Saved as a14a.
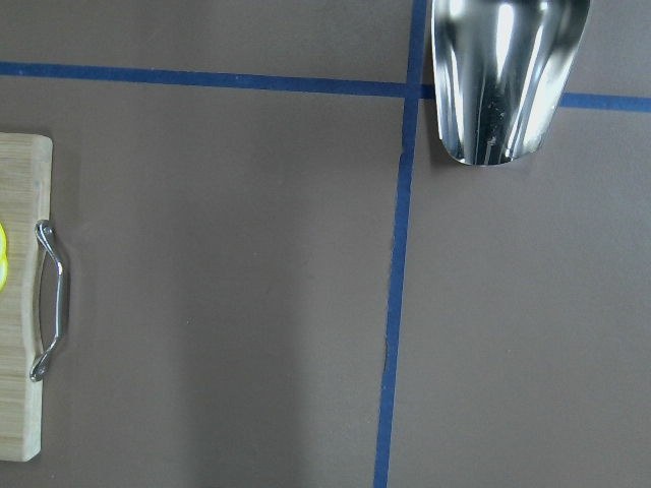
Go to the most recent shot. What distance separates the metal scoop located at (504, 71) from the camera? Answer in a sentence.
From the lens, the metal scoop located at (504, 71) is about 31.1cm away.

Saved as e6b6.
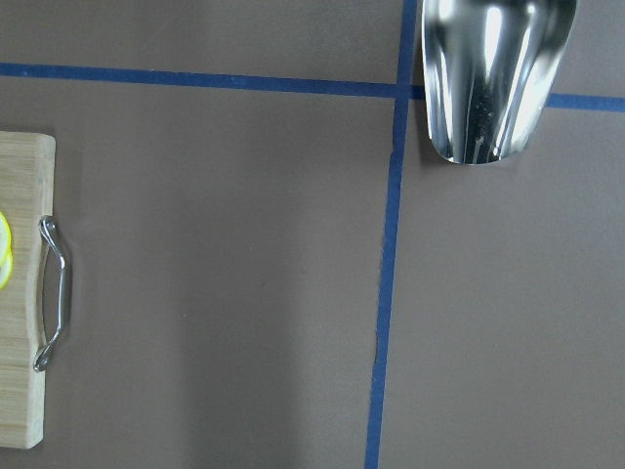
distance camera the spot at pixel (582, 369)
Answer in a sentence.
In this image, the depth of the spot at pixel (582, 369) is roughly 33.5cm.

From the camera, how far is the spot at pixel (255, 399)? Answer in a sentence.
From where the picture was taken, the spot at pixel (255, 399) is about 34.9cm away.

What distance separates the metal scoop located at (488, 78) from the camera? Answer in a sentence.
Along the camera's viewing axis, the metal scoop located at (488, 78) is 30.8cm out.

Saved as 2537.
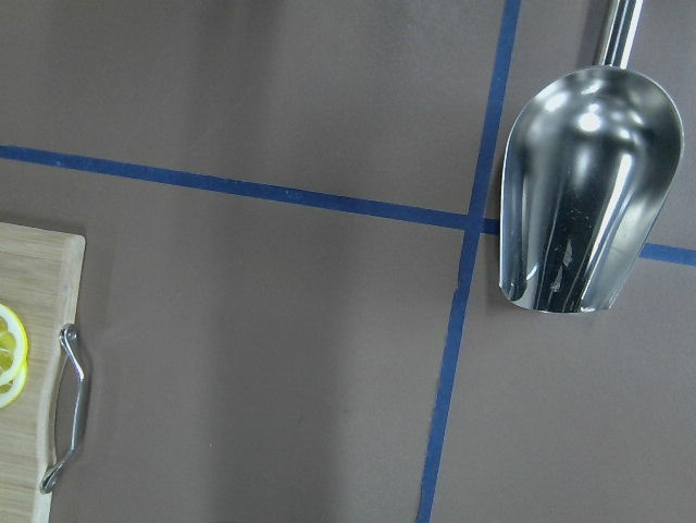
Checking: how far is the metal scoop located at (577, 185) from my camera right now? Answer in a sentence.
Along the camera's viewing axis, the metal scoop located at (577, 185) is 30.4cm out.

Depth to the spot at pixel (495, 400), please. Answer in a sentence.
Measured from the camera, the spot at pixel (495, 400) is 33.5cm away.

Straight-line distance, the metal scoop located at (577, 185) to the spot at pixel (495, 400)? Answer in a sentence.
A string stretched from the metal scoop located at (577, 185) to the spot at pixel (495, 400) would measure 14.7cm.

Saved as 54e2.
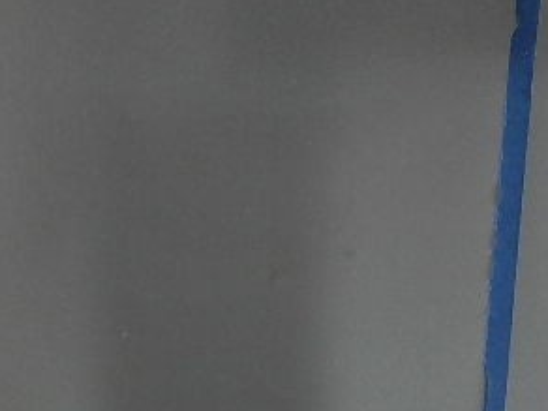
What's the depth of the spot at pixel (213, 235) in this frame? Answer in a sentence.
The range from the camera to the spot at pixel (213, 235) is 35.7cm.

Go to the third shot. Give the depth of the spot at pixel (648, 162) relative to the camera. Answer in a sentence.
The camera sees the spot at pixel (648, 162) at a depth of 29.5cm.

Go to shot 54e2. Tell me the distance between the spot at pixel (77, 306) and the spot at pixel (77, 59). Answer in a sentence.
The straight-line distance between the spot at pixel (77, 306) and the spot at pixel (77, 59) is 10.1cm.

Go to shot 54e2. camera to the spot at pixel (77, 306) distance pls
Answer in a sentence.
The distance between the lens and the spot at pixel (77, 306) is 36.7cm.

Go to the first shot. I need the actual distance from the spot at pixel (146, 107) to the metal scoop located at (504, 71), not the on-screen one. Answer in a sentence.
A string stretched from the spot at pixel (146, 107) to the metal scoop located at (504, 71) would measure 25.1cm.

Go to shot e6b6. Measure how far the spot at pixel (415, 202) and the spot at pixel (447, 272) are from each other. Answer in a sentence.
Going straight from the spot at pixel (415, 202) to the spot at pixel (447, 272) covers 5.7cm.

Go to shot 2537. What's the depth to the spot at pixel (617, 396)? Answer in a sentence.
From where the picture was taken, the spot at pixel (617, 396) is about 33.0cm away.

